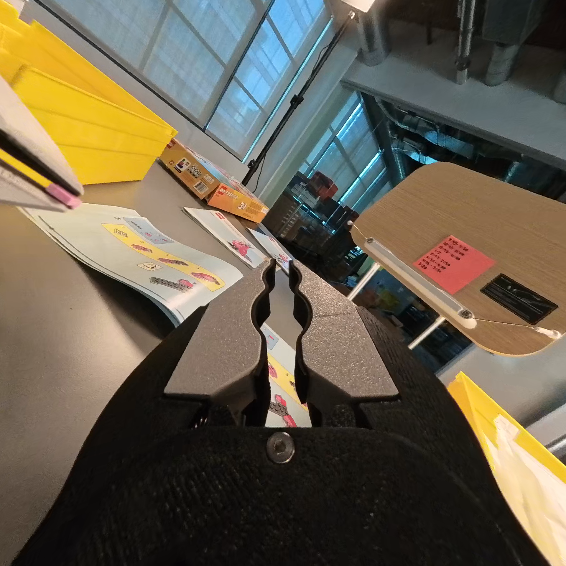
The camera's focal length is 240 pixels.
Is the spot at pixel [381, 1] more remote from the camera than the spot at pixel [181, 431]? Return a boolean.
true
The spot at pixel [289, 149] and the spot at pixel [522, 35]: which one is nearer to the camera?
the spot at pixel [522, 35]
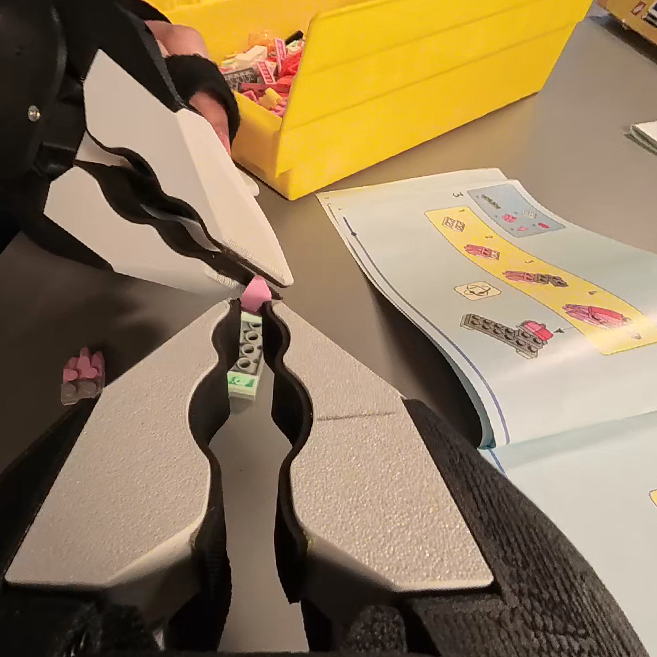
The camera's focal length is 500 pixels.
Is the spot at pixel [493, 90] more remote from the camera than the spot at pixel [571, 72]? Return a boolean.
false
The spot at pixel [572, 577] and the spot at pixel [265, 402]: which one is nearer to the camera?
the spot at pixel [572, 577]
